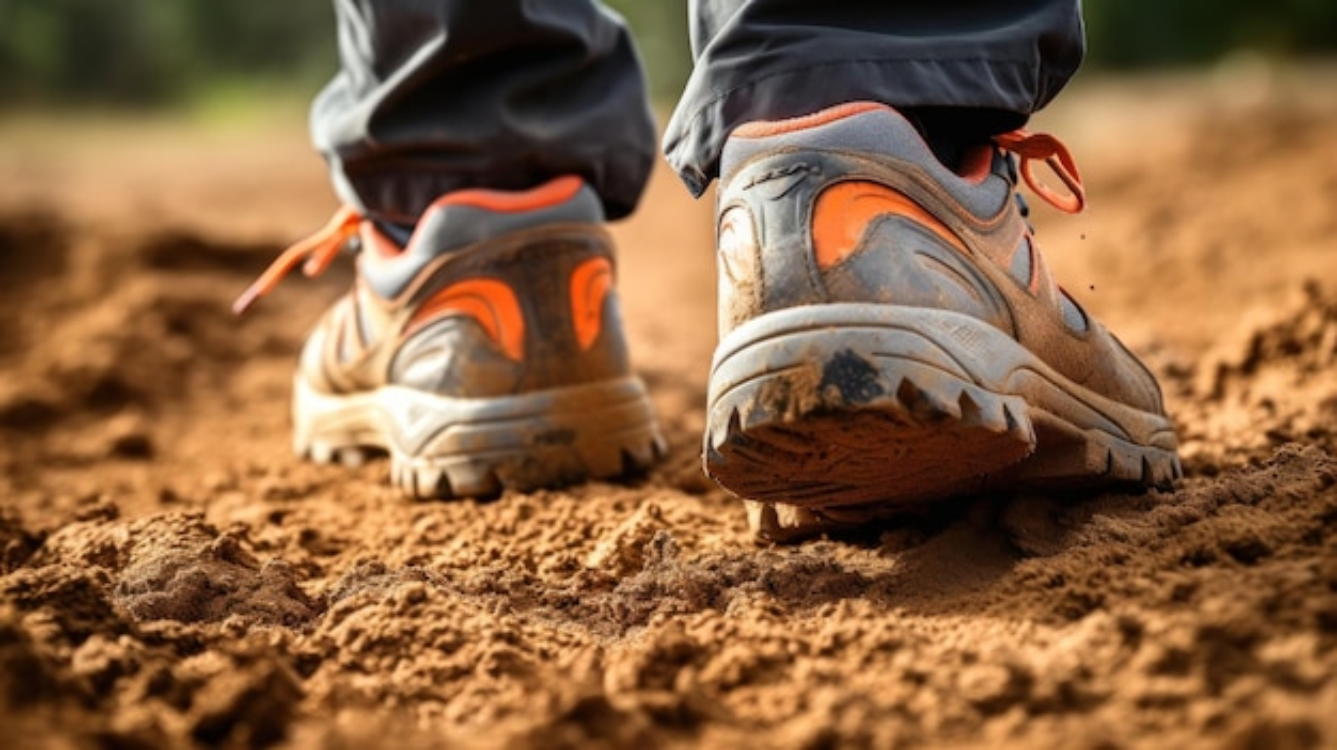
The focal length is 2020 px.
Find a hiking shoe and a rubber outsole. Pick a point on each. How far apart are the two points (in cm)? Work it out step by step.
Hiking shoe: at (906, 330), depth ~ 69.2 cm
Rubber outsole: at (906, 415), depth ~ 67.9 cm
Difference in the image plane ~ 2.9 cm
Depth difference = 69.2 - 67.9 = 1.3 cm
Distance = sqrt(difference in the image plane**2 + depth difference**2) = sqrt(2.9**2 + 1.3**2) = 3.2 cm
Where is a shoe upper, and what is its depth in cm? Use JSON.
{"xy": [898, 240], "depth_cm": 70.8}
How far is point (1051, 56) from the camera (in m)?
0.75
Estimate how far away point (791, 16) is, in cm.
73.4
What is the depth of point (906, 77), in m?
0.73
